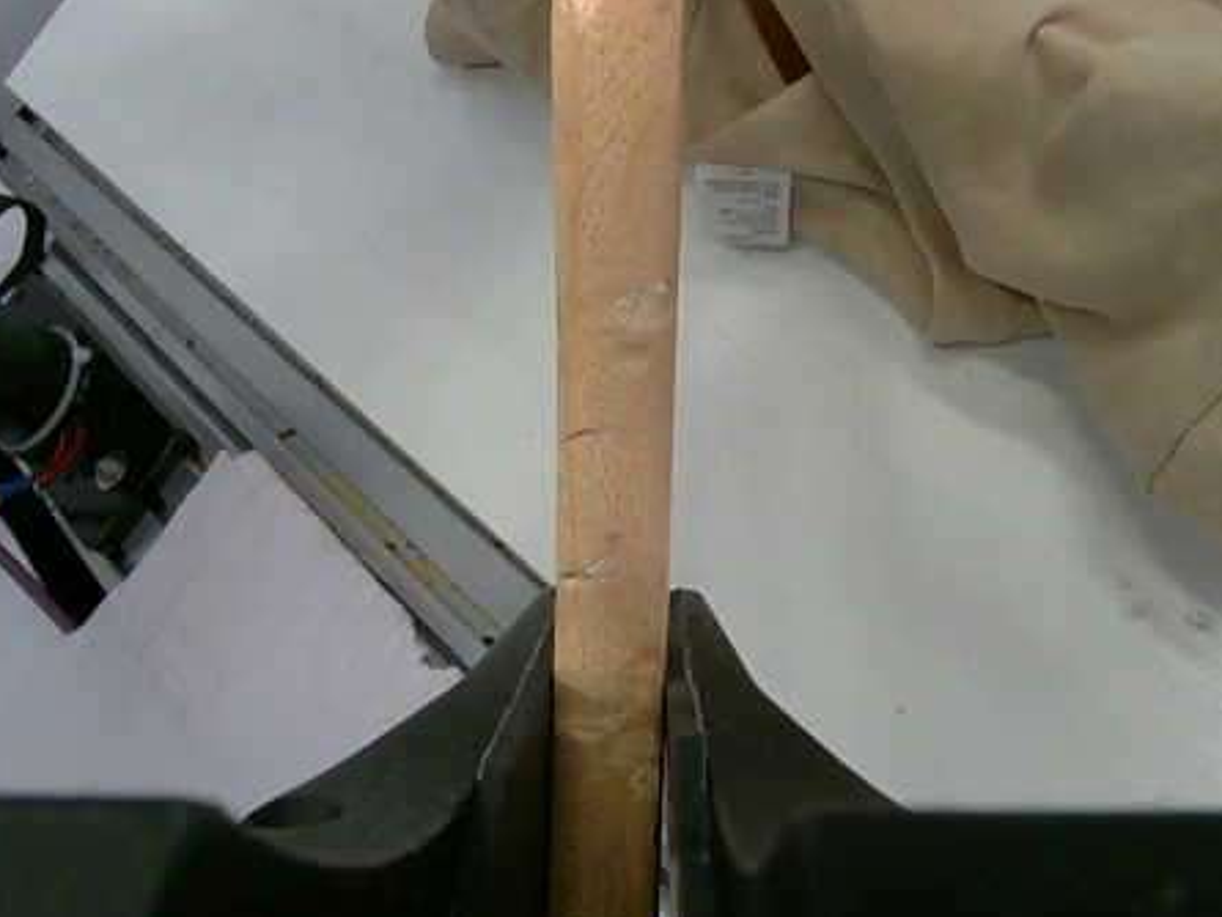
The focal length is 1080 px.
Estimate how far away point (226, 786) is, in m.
0.412
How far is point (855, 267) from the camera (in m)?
0.355
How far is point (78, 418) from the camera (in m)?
0.513
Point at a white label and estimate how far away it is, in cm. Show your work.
Pixel: (745, 199)
Opposite edges: (704, 203), (789, 209)
Apparent span = sqrt((789 - 704)^2 + (209 - 203)^2) = 85 px
True span ≈ 3.0 cm
Depth = focal length * true span / apparent span = 1080 * 3.0 / 85 = 38.1 cm
